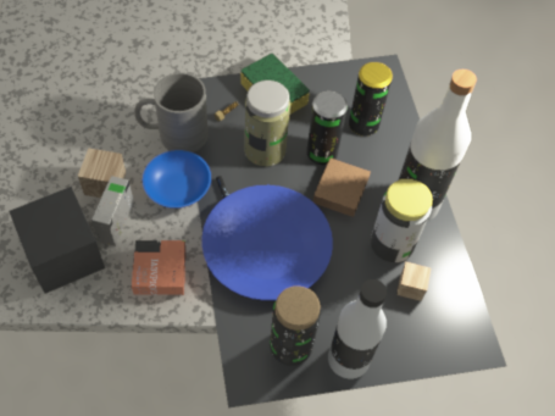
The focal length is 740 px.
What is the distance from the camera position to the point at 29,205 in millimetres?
1082

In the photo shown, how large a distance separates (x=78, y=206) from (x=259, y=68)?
0.420 meters

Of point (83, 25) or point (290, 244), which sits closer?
point (290, 244)

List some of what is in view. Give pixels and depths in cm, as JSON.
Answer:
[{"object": "box", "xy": [56, 239], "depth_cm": 105.4}, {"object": "jar", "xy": [400, 220], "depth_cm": 105.6}]

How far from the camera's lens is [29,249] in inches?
41.11

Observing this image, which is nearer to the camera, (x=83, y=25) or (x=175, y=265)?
(x=175, y=265)

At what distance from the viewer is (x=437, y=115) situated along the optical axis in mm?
1020

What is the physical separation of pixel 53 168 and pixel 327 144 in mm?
458

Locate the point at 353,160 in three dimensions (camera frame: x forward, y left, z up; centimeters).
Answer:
(125.8, -12.7, 8.0)

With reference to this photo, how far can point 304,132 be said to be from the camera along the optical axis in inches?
50.56

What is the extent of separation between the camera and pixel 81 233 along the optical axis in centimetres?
106.1

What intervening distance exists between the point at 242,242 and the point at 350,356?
10.71 inches

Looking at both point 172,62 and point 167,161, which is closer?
point 167,161

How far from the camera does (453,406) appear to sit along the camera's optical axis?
173.0 cm

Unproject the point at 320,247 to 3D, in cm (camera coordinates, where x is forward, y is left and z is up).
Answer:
(115.0, -6.6, -6.0)

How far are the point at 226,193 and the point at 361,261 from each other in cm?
24.2

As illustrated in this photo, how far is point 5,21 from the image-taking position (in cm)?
139.5

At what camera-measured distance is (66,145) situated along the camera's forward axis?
4.100 ft
